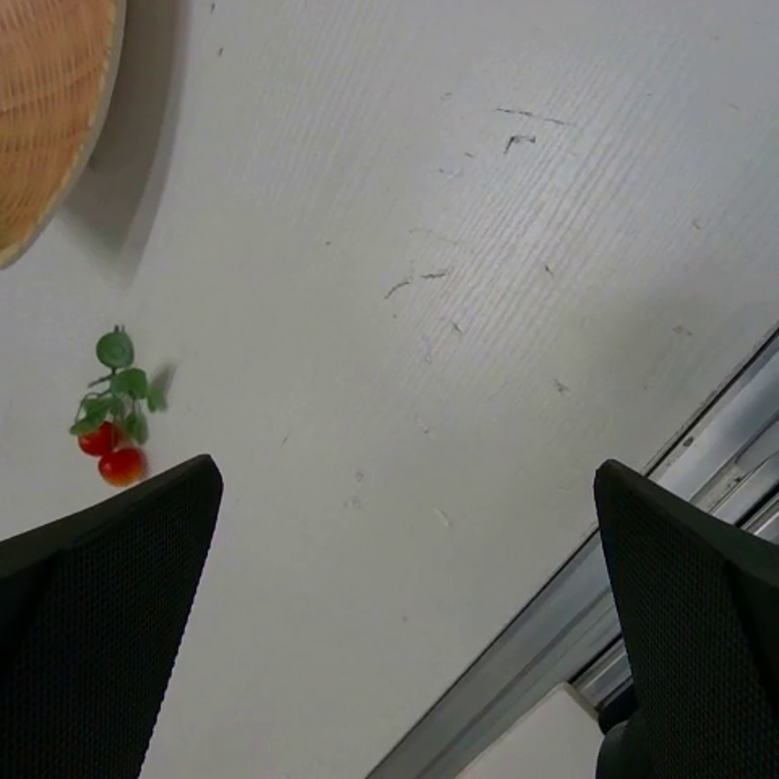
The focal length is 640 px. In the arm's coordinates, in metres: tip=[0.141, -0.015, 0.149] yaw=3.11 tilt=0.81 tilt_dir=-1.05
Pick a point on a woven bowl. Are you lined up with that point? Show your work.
Woven bowl: at (15, 73)
Spot straight below the gripper: (579, 376)
Error right in the image ≈ -0.366 m
Error up in the image ≈ 0.161 m
Image right, in the arm's axes = (cos(yaw), sin(yaw)) = (cos(3.11), sin(3.11)) = (-1.000, 0.032)
Image up, in the arm's axes = (-sin(yaw), cos(yaw)) = (-0.032, -1.000)
Move = error right · image right + error up · image up = -0.366 · (-1.000, 0.032) + 0.161 · (-0.032, -1.000) = (0.361, -0.173) m
New position = tip + move = (0.141, -0.015) + (0.361, -0.173) = (0.502, -0.188) m
Length of the move = √(0.361² + (-0.173)²) = 0.400 m
Lined up (within 0.02 m)? 0.400 ≥ 0.02, so no
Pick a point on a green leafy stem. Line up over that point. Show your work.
Green leafy stem: at (127, 388)
Spot straight below the gripper: (579, 376)
Error right in the image ≈ -0.299 m
Error up in the image ≈ -0.036 m
Image right, in the arm's axes = (cos(yaw), sin(yaw)) = (cos(3.11), sin(3.11)) = (-1.000, 0.032)
Image up, in the arm's axes = (-sin(yaw), cos(yaw)) = (-0.032, -1.000)
Move = error right · image right + error up · image up = -0.299 · (-1.000, 0.032) + (-0.036) · (-0.032, -1.000) = (0.300, 0.026) m
New position = tip + move = (0.141, -0.015) + (0.300, 0.026) = (0.441, 0.011) m
Length of the move = √(0.300² + 0.026²) = 0.301 m
Already lined up (within 0.02 m)? 0.301 ≥ 0.02, so no
